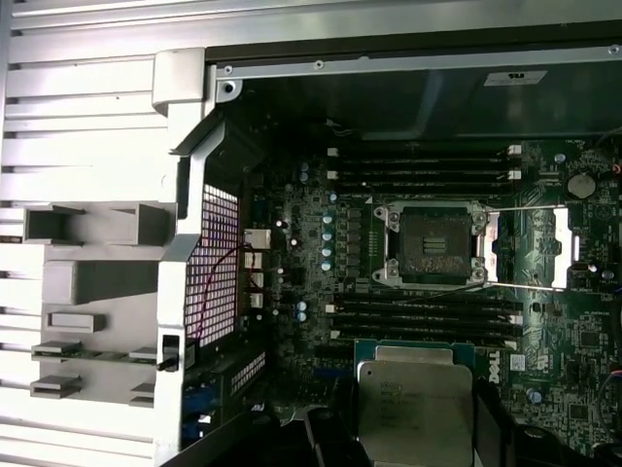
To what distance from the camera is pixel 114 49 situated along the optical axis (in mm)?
336

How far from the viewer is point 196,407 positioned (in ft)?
0.628

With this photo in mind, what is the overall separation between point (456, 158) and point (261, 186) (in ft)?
0.465

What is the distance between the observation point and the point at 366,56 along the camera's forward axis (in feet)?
0.552

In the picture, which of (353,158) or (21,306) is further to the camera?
(21,306)

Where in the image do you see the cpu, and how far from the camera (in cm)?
(413, 403), 12.9 cm

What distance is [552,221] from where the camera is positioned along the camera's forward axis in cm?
24.0

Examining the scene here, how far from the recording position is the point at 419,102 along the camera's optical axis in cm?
21.3

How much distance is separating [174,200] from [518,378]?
24.6cm

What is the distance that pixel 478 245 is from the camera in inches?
10.40

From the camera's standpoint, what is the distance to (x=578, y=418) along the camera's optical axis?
252mm

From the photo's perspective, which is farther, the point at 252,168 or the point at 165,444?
the point at 252,168

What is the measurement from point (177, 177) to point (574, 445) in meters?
0.299

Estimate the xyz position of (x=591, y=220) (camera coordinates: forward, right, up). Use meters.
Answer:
(0.256, 0.189, 0.014)

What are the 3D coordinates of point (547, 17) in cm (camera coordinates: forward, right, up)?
(27.2, 17.0, 15.9)

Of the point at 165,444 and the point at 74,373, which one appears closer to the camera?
the point at 165,444

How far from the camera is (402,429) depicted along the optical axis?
12.8cm

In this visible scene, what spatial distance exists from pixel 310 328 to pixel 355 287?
4.5 centimetres
